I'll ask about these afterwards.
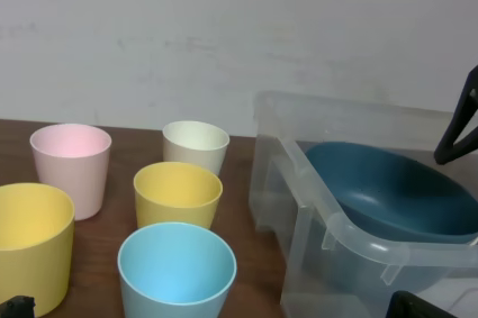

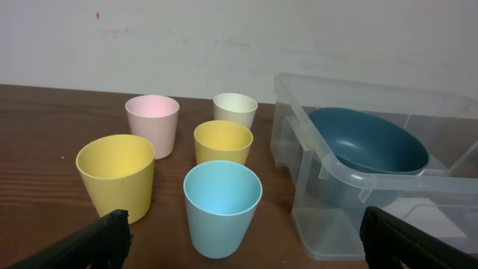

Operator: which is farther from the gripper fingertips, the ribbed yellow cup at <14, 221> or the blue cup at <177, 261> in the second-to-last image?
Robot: The ribbed yellow cup
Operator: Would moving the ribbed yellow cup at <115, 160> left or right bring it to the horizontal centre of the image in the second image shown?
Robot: Right
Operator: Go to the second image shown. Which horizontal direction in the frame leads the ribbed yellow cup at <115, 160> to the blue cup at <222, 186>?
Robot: Right
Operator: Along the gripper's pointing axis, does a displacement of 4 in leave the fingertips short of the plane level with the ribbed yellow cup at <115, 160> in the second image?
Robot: Yes
